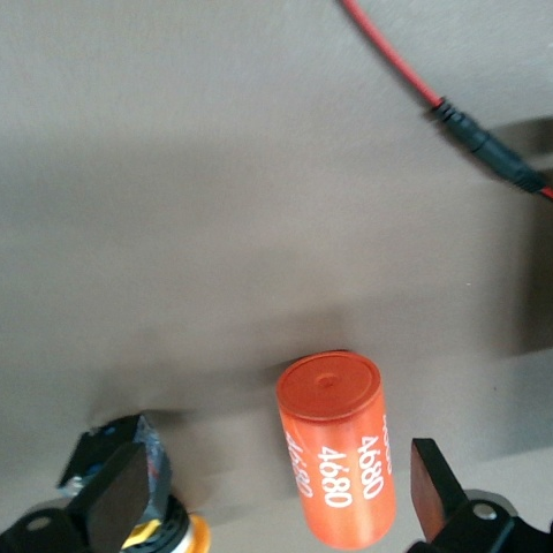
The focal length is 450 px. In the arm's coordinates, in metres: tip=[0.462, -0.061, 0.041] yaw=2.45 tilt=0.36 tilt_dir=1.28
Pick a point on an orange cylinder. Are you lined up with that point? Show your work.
Orange cylinder: at (331, 392)
Spot straight below the gripper: (275, 401)
Error right in the image ≈ 0.023 m
Error up in the image ≈ 0.005 m
Image right, in the arm's axes = (cos(yaw), sin(yaw)) = (cos(2.45), sin(2.45)) = (-0.770, 0.638)
Image up, in the arm's axes = (-sin(yaw), cos(yaw)) = (-0.638, -0.770)
Move = error right · image right + error up · image up = 0.023 · (-0.770, 0.638) + 0.005 · (-0.638, -0.770) = (-0.021, 0.011) m
New position = tip + move = (0.462, -0.061) + (-0.021, 0.011) = (0.441, -0.050) m
Distance to move = √((-0.021)² + 0.011²) = 0.024 m
Lined up (within 0.02 m)? 0.024 ≥ 0.02, so no
